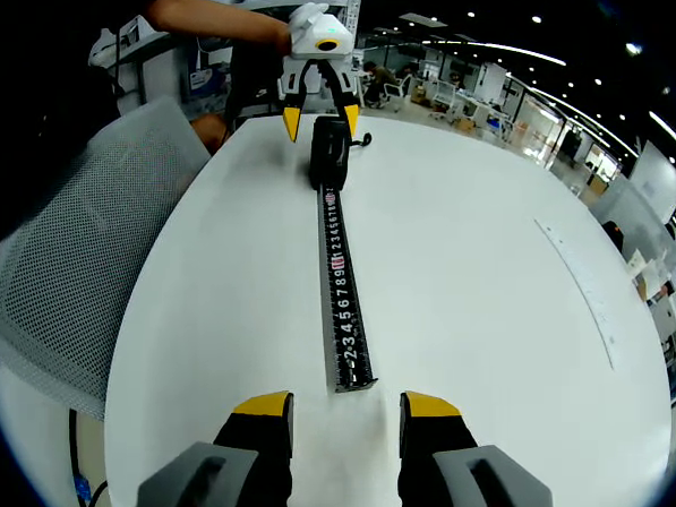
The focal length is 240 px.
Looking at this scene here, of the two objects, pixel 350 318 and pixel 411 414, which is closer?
pixel 411 414

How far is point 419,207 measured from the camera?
28.9 centimetres

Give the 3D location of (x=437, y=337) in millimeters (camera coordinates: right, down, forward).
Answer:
(79, 66, 170)

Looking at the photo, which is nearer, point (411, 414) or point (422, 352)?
point (411, 414)

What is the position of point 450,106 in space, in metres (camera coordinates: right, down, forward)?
(2.091, -2.882, 3.620)

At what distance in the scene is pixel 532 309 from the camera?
0.195 metres

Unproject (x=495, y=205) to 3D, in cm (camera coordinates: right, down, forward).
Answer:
(25.9, -8.6, 33.1)

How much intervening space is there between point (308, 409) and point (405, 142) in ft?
1.664

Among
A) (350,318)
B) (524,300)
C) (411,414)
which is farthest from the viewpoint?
(524,300)

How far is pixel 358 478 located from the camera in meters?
0.098

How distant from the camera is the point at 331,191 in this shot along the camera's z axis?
280 mm

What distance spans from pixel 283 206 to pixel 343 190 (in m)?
0.079

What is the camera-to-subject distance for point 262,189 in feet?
0.956

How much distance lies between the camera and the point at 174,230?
0.233 meters

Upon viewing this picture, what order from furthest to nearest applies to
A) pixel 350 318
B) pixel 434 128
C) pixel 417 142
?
pixel 434 128 > pixel 417 142 > pixel 350 318

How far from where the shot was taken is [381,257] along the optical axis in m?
0.224

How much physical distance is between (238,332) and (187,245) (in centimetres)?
12.3

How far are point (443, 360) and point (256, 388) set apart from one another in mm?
138

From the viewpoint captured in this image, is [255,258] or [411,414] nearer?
[411,414]

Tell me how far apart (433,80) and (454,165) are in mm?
4813

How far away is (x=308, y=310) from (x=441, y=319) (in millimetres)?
110

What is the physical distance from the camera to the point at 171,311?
0.164 m

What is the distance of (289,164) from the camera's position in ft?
1.127
